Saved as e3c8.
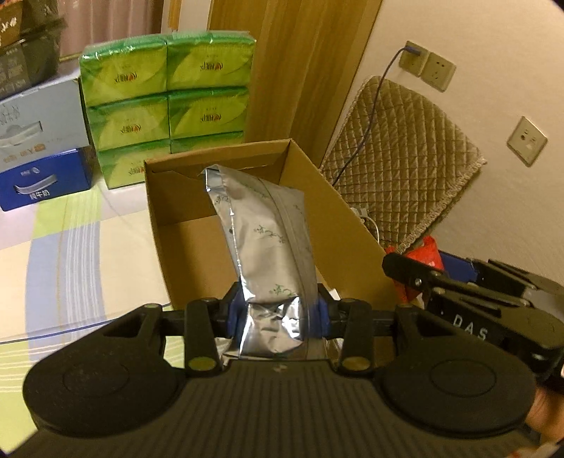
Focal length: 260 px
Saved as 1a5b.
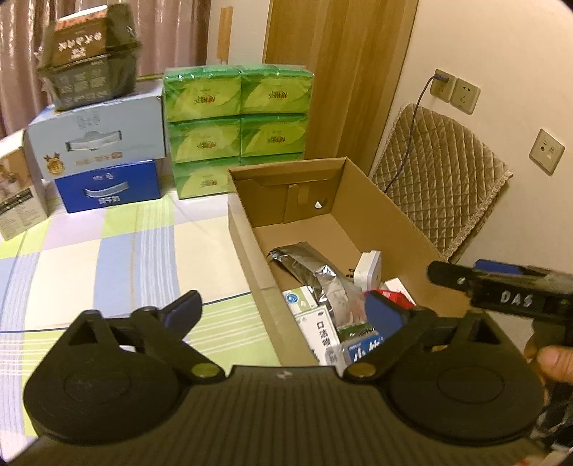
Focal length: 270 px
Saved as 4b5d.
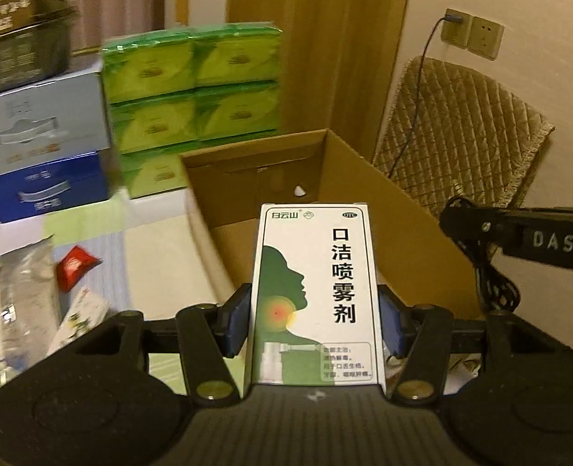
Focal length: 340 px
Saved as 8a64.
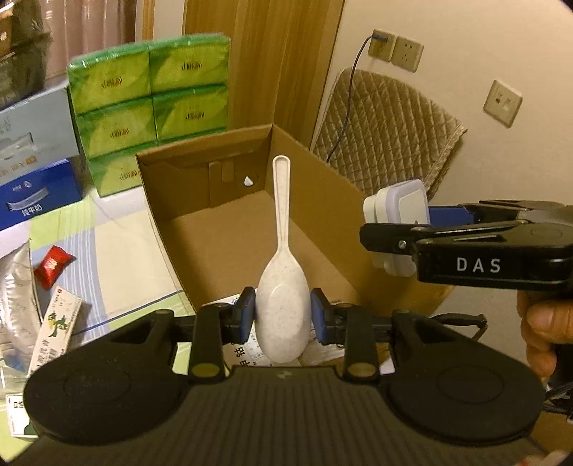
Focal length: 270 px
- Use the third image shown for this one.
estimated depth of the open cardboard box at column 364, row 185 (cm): 42.6
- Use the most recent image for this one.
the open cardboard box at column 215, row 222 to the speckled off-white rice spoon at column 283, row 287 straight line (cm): 29.2
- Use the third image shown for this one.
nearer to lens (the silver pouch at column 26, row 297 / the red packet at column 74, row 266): silver pouch
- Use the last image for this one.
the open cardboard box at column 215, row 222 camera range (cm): 40.9
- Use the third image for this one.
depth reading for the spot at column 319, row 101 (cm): 85.2
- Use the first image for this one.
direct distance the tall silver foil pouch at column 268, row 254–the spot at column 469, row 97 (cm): 68.6
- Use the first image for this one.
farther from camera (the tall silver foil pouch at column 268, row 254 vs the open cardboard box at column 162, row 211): open cardboard box
